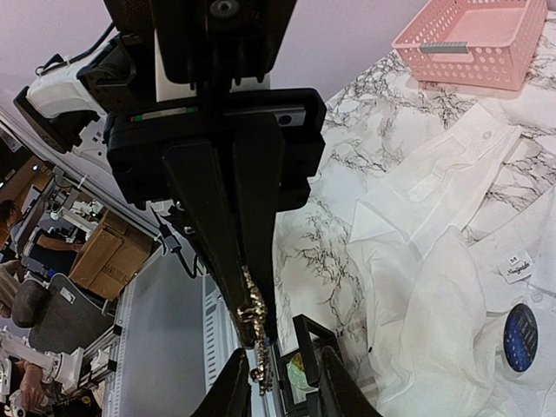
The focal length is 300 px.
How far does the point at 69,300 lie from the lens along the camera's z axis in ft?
4.137

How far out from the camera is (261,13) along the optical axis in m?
0.062

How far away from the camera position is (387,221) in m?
0.332

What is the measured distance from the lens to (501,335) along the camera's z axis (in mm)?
132

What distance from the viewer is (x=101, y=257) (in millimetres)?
774

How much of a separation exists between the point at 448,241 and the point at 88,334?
5.367 feet

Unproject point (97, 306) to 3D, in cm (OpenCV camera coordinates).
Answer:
(-94.8, 51.6, 129.0)

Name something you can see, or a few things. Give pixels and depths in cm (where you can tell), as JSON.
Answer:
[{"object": "brooch", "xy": [253, 314], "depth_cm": 9.1}, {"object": "pink basket", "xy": [473, 39]}, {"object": "dark blue round tag", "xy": [519, 337], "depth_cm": 12.5}]

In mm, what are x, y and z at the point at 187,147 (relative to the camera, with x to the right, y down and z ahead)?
(-34, -22, 104)

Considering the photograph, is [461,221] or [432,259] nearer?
[432,259]

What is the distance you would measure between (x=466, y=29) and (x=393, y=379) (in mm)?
599

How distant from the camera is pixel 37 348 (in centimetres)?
111.1

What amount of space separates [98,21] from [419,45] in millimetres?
594

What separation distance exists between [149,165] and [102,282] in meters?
0.907

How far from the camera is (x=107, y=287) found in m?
0.830

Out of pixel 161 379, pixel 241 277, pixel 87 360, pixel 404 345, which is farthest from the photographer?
pixel 87 360

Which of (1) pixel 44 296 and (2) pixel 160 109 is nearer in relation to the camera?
(2) pixel 160 109

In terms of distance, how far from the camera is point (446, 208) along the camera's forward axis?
0.291 m
